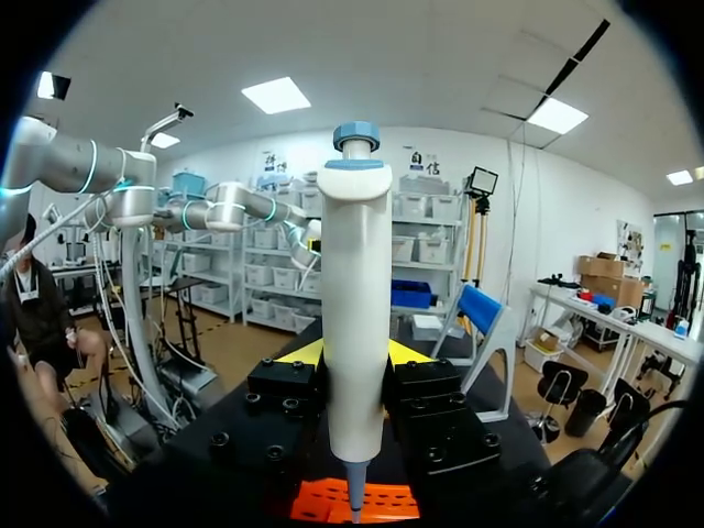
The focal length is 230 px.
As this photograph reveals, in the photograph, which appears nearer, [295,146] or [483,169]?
[483,169]

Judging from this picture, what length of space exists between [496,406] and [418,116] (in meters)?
2.780

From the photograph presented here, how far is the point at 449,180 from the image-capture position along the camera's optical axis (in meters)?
2.527

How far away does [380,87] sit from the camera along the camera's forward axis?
183.1 centimetres

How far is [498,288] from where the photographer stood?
2472 millimetres

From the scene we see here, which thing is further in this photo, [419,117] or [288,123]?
[288,123]

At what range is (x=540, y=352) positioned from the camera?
61.99 inches

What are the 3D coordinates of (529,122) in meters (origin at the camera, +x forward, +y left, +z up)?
(1.753, -1.971, 1.531)

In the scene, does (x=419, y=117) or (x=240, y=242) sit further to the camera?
(x=240, y=242)

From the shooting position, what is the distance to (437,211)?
2078 millimetres

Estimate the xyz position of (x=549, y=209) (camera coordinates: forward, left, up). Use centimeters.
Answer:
(227.1, -258.8, 63.7)

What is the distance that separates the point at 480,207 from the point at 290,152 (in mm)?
2479

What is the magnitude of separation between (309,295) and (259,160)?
2.143 m

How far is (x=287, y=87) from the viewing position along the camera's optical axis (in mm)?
1779

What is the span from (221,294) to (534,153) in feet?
15.826

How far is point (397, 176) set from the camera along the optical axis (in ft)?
8.662

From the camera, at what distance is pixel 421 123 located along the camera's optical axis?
2.458 metres

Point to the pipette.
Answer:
(354, 276)
